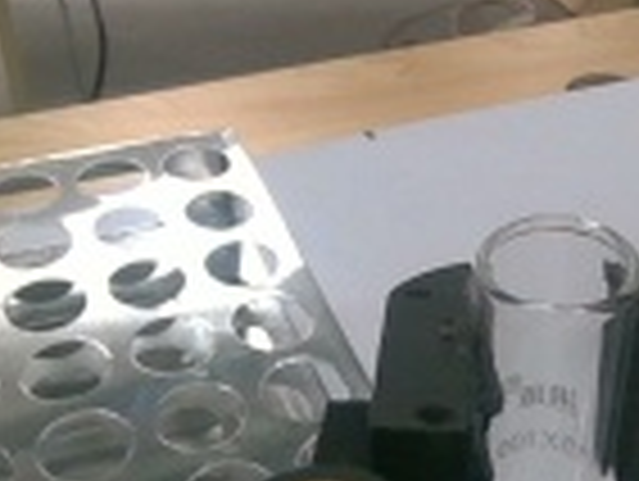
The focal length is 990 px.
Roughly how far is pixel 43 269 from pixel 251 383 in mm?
65

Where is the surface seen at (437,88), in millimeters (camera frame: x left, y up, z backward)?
(-62, 77, -512)

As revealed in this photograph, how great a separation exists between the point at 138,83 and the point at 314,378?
65.73 inches

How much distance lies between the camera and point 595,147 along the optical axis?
433 millimetres

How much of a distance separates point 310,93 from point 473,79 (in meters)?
0.09

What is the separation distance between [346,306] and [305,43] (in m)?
1.68

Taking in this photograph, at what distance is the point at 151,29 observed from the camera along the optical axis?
2014 mm

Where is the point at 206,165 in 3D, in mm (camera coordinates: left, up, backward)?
(31, 20, -288)

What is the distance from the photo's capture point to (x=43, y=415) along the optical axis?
213 mm

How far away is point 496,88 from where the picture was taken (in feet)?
1.68

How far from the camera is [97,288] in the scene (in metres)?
0.24

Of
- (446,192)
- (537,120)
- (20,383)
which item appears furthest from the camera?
(537,120)

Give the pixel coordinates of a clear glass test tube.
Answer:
[550, 406]

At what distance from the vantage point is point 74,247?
0.842ft

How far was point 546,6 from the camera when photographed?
2.09 metres

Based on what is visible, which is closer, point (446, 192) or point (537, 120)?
point (446, 192)

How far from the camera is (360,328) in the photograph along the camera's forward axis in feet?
1.11

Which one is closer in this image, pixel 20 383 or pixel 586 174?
pixel 20 383
